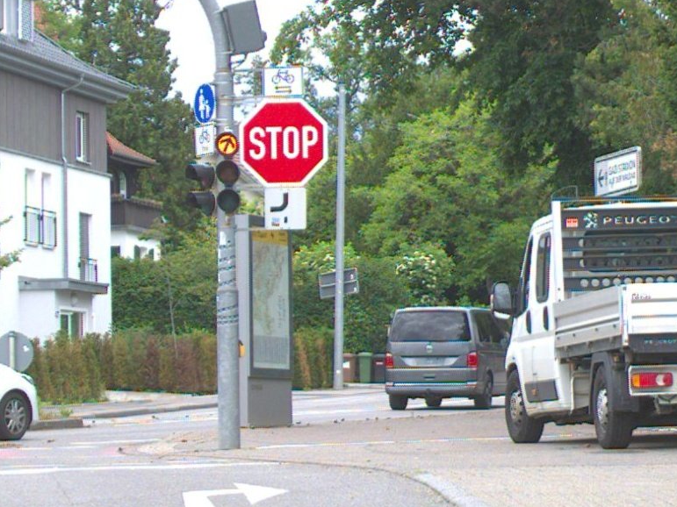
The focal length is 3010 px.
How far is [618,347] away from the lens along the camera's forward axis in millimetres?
25490

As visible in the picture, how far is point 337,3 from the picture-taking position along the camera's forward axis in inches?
1653

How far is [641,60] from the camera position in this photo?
3628 cm

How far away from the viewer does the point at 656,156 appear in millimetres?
35135

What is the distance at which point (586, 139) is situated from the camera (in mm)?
41434

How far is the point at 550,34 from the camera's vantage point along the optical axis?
41.1 meters

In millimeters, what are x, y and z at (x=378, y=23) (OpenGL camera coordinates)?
(555, 3192, -41966)

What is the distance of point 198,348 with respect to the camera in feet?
257

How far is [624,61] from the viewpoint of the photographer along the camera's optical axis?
36.4 m

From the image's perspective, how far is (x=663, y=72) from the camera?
122 ft

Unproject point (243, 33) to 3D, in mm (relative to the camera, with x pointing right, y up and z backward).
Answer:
(-956, 2206, -30487)

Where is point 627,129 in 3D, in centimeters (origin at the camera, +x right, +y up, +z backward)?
(347, 148, -3608)
